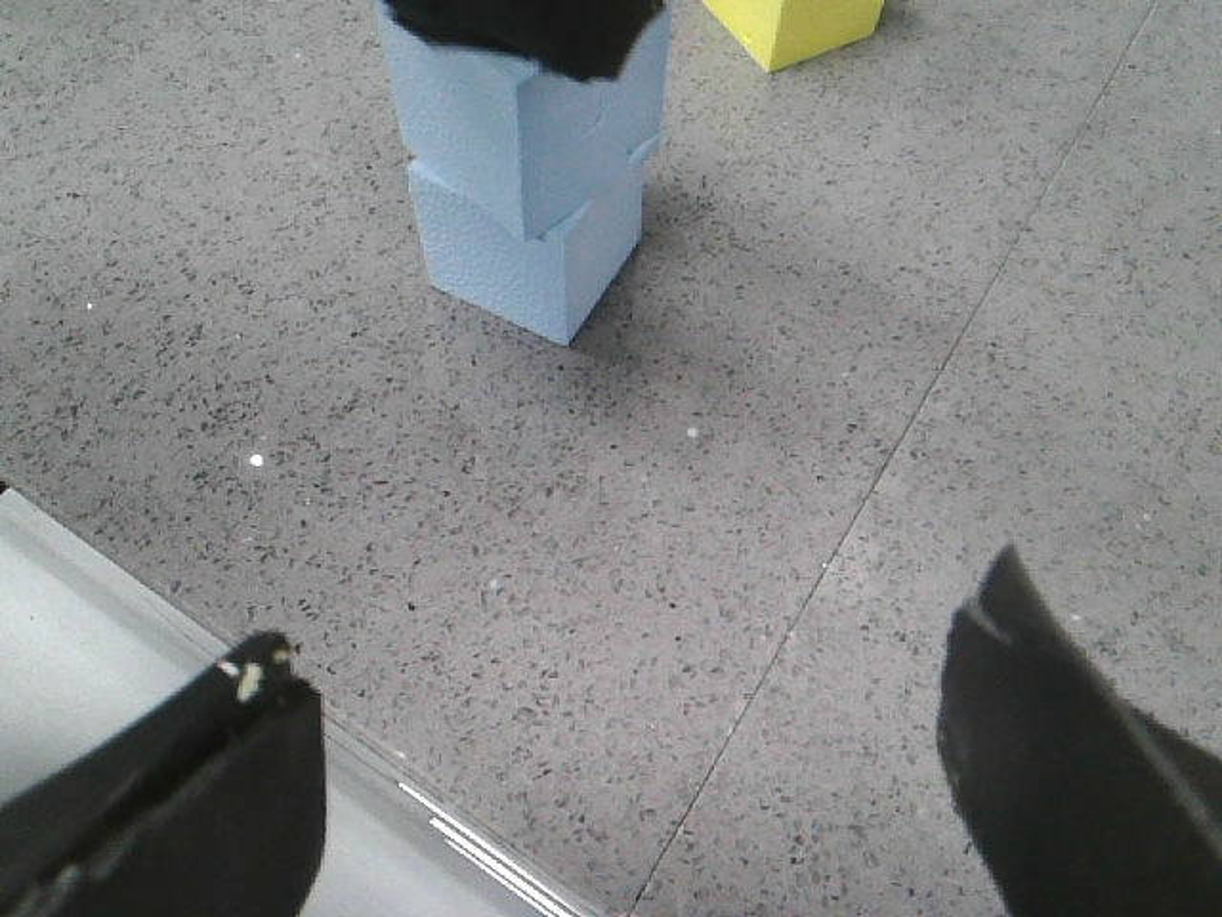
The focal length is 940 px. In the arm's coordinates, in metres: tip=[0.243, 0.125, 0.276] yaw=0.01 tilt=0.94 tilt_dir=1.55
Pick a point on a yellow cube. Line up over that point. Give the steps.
Yellow cube: at (783, 33)
Where the gripper would land: (610, 892)
Offset right in the picture: about 0.079 m
Offset up in the picture: about 0.330 m
Picture right, in the arm's axes = (cos(yaw), sin(yaw)) = (cos(0.01), sin(0.01)) = (1.000, 0.010)
Picture up, in the arm's axes = (-sin(yaw), cos(yaw)) = (-0.010, 1.000)
Move = offset right * picture right + offset up * picture up = 0.079 * (1.000, 0.010) + 0.330 * (-0.010, 1.000) = (0.076, 0.331) m
Goal = tip + move = (0.243, 0.125) + (0.076, 0.331) = (0.319, 0.456) m
Length of the move = sqrt(0.076^2 + 0.331^2) = 0.340 m
Lined up before moving (within 0.02 m)? 0.340 >= 0.02, so no
